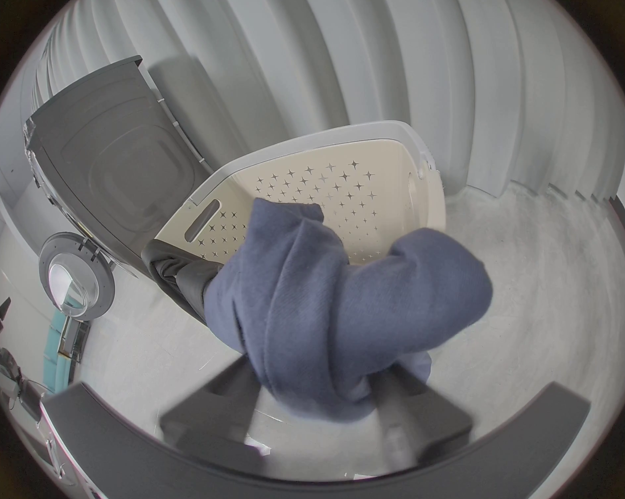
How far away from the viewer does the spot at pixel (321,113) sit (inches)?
About 15 in

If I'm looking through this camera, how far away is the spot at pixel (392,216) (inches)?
About 11 in

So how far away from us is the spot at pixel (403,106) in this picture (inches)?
About 14 in

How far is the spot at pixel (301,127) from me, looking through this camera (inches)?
About 18 in

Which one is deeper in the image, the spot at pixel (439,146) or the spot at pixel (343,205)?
The spot at pixel (439,146)

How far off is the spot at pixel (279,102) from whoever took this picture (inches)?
About 17 in

